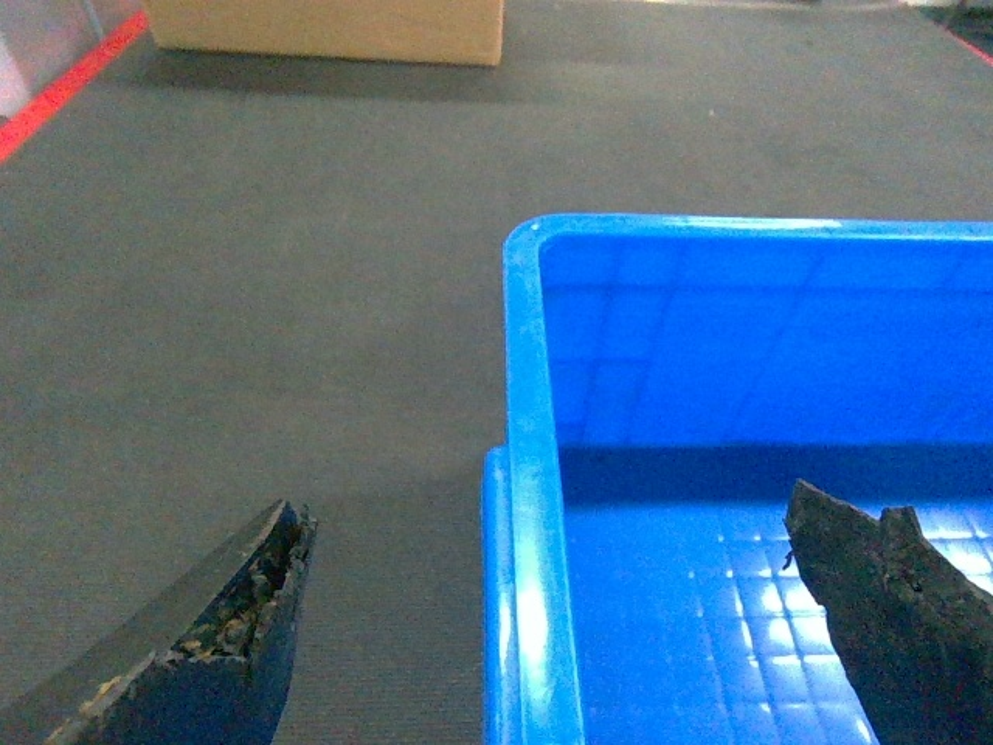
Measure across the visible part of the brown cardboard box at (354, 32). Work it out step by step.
True size ≈ 43.2 cm
Endpoints: (152, 32), (501, 32)
Size in pixels = 501 - 152 = 349 px
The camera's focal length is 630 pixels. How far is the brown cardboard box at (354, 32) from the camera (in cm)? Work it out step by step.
Distance = focal length × true size / size in pixels = 630 × 43.2 / 349 = 78.0 cm
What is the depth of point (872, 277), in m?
0.295
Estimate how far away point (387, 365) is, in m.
0.457
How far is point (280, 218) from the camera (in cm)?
58.8
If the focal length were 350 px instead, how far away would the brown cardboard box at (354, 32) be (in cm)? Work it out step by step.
Distance = focal length × true size / size in pixels = 350 × 43.2 / 349 = 43.3 cm
